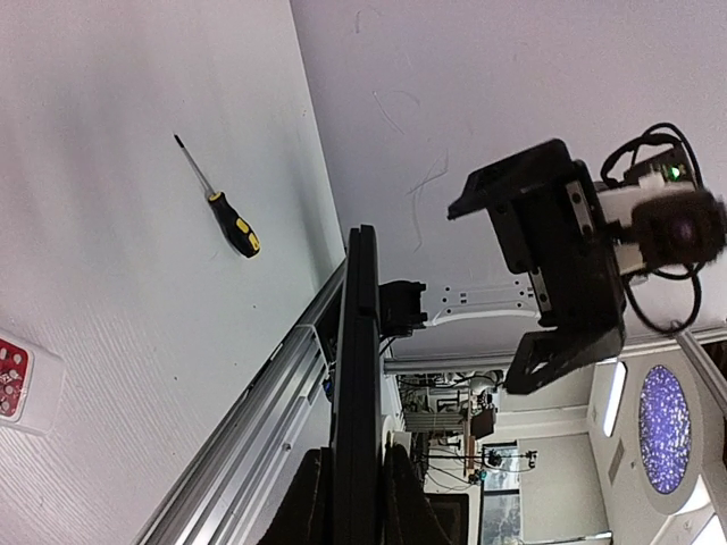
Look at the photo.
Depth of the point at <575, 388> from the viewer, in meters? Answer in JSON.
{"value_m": 4.978}
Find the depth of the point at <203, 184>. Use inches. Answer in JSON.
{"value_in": 14.7}
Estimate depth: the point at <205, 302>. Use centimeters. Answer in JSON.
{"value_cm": 36.2}
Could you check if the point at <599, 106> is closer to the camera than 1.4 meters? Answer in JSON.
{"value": true}
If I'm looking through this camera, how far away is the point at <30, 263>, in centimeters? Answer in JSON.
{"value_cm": 18.9}
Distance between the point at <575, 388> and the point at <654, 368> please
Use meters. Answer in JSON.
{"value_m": 2.638}
